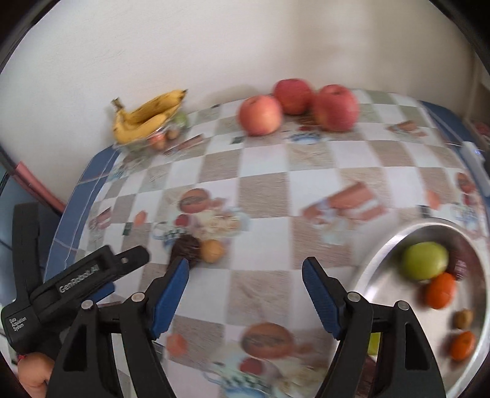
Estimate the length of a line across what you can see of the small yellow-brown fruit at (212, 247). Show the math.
Real size ≈ 2.6 cm
Edge pixels: (212, 239), (212, 263)
Apparent size = 263 - 239 = 24 px
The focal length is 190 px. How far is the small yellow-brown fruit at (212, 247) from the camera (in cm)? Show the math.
Distance from the camera = focal length * real size / apparent size = 190 * 2.6 / 24 = 20.6 cm
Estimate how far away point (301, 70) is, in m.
0.31
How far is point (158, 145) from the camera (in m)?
0.35
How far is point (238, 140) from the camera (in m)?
0.31
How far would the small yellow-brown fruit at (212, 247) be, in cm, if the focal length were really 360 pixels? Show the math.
Distance from the camera = focal length * real size / apparent size = 360 * 2.6 / 24 = 39.0 cm
